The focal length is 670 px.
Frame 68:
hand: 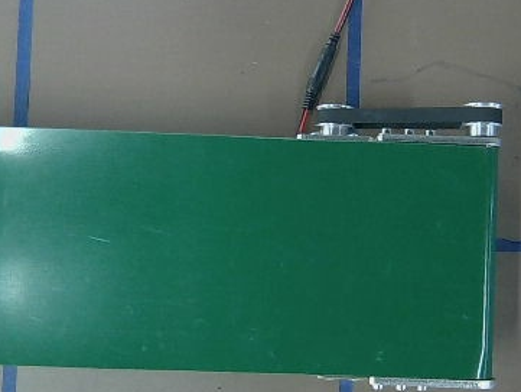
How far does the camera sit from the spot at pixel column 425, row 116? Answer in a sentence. The spot at pixel column 425, row 116 has a depth from the camera of 43.3 centimeters.
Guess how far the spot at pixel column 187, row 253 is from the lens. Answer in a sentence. The z-distance from the camera to the spot at pixel column 187, row 253 is 42.8 centimeters.
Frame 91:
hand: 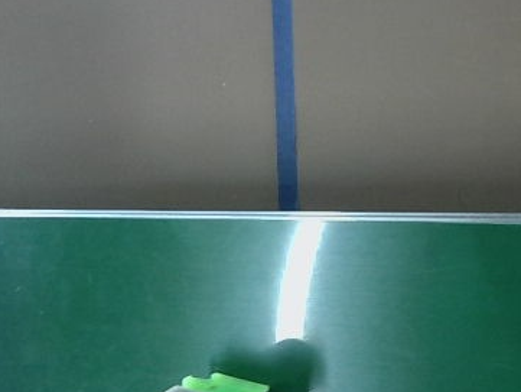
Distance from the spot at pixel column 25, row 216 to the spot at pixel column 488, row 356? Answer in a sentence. Measured in 3D, the distance from the spot at pixel column 488, row 356 to the spot at pixel column 25, row 216 is 20.3 centimeters.
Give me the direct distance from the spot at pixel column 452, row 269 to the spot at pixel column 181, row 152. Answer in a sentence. The estimated distance from the spot at pixel column 181, row 152 to the spot at pixel column 452, row 269 is 17.1 centimeters.
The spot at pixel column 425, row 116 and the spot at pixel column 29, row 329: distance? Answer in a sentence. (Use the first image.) Measured in 3D, the distance from the spot at pixel column 425, row 116 to the spot at pixel column 29, row 329 is 28.6 centimeters.
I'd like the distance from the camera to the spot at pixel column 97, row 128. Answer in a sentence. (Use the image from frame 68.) The spot at pixel column 97, row 128 appears at a camera distance of 50.9 centimeters.
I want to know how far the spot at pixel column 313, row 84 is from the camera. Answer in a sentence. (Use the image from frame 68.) Measured from the camera, the spot at pixel column 313, row 84 is 49.5 centimeters away.
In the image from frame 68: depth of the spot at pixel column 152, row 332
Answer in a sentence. Looking through the camera, the spot at pixel column 152, row 332 is about 42.5 centimeters away.
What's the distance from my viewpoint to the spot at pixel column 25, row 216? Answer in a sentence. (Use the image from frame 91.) The range from the camera to the spot at pixel column 25, row 216 is 30.3 centimeters.
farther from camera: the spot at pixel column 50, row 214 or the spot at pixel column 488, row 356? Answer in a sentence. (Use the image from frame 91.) Given the spot at pixel column 50, row 214 and the spot at pixel column 488, row 356, the farther one from the lens is the spot at pixel column 50, row 214.
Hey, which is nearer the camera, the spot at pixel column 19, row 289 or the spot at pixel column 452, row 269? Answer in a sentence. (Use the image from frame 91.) From the camera's viewpoint, the closer of the spot at pixel column 19, row 289 and the spot at pixel column 452, row 269 is the spot at pixel column 452, row 269.
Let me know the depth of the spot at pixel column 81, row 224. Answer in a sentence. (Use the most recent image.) The spot at pixel column 81, row 224 has a depth from the camera of 29.1 centimeters.
